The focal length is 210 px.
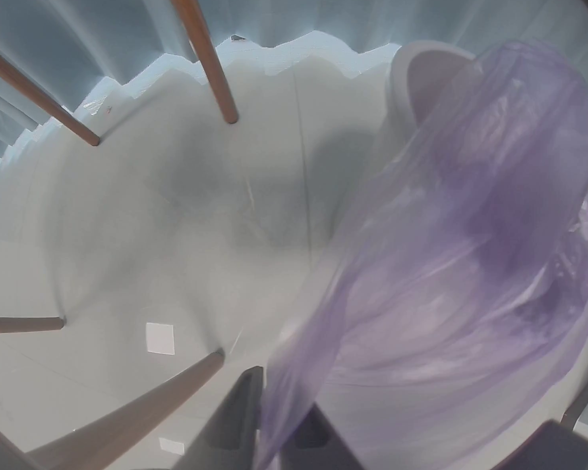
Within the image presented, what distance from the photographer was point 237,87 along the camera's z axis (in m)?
0.376

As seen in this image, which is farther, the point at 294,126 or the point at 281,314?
the point at 294,126

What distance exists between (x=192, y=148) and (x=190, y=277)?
0.237m

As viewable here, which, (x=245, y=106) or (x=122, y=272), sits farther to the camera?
(x=245, y=106)

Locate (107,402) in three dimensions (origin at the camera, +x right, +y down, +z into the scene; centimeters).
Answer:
(-36.2, 32.6, 21.4)

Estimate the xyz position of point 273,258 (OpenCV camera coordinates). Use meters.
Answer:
(-0.030, 0.035, 0.303)

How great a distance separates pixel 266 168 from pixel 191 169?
13.5 centimetres

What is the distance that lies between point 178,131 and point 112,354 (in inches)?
17.92

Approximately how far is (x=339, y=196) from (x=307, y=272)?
0.430ft

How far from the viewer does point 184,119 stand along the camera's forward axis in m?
0.355

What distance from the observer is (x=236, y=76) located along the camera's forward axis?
38.5 centimetres

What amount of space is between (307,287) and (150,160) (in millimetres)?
375

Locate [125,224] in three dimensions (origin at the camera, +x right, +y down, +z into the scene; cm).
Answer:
(-30.7, -2.9, 30.4)

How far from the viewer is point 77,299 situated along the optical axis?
0.860 feet

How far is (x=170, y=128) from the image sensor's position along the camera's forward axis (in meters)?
0.350

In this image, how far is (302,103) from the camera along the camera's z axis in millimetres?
371

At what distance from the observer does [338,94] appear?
38.3cm

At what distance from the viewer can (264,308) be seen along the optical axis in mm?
284

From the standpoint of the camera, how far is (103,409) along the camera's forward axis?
0.209 m

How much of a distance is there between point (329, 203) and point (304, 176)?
6.1cm
